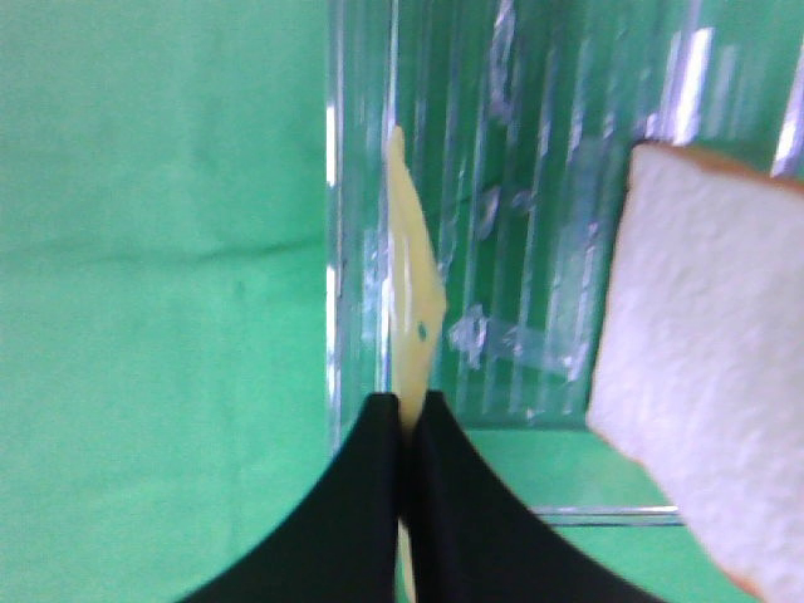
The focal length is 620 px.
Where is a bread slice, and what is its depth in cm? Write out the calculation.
Location: (699, 383)
Opposite edges: (695, 151), (695, 535)
Size in the image = 535 − 151 = 384 px
Actual size ≈ 11.5 cm
Distance = focal length × actual size / size in the image = 620 × 11.5 / 384 = 18.6 cm
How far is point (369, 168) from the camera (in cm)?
22.2
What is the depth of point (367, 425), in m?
0.102
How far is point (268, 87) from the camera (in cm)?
21.2
